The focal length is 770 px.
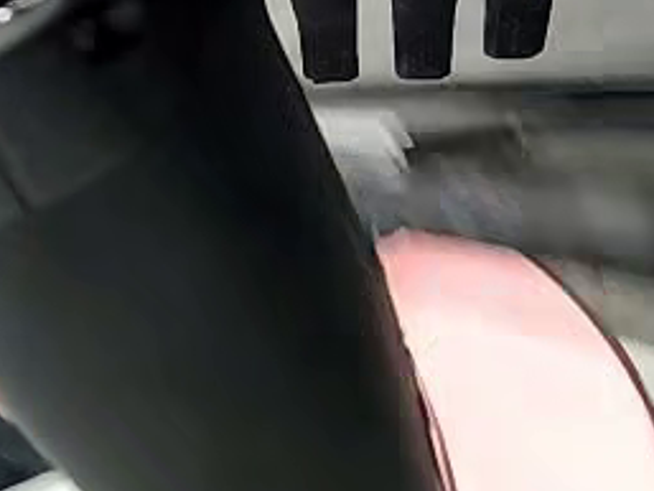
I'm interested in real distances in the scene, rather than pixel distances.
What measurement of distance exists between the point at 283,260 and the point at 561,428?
0.30 m

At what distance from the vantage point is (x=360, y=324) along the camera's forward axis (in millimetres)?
83

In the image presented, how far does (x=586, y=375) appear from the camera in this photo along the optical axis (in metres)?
0.32

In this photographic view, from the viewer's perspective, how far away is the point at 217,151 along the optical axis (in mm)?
64

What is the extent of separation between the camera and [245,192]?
0.07m

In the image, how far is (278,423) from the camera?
78mm

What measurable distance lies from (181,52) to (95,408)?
0.03 m

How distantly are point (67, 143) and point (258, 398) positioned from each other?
3.1cm

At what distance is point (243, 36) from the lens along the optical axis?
2.56 inches

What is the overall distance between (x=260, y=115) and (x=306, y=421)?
0.03 meters

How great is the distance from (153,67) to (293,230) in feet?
0.07

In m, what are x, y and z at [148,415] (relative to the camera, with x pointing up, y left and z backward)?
(-0.015, 0.016, -0.073)

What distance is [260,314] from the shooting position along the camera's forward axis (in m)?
0.07

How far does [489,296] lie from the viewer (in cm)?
34.7

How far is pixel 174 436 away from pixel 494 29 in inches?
3.90

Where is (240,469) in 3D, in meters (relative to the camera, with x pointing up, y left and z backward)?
(-0.022, 0.008, -0.079)

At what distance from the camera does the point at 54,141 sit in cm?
5.7

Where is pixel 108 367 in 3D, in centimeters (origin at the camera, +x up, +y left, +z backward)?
(-1.0, 1.9, -7.0)
